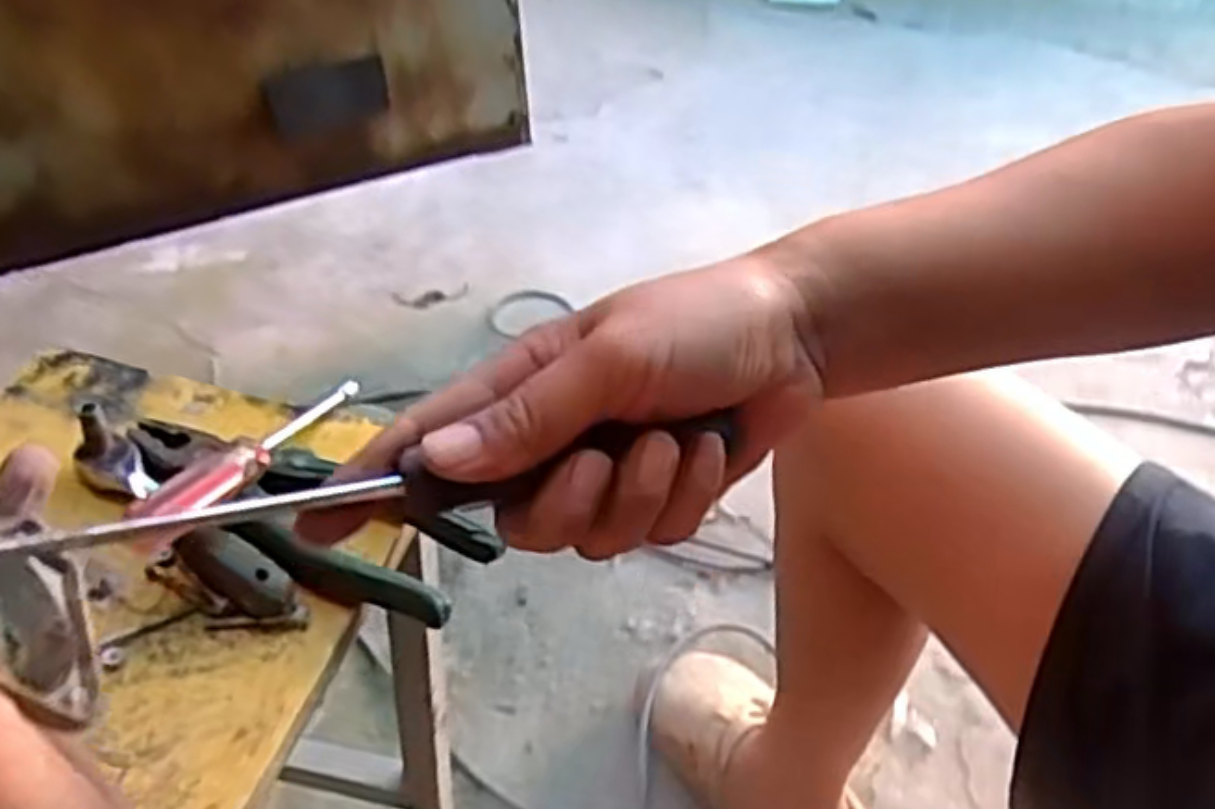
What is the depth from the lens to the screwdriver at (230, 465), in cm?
54.4
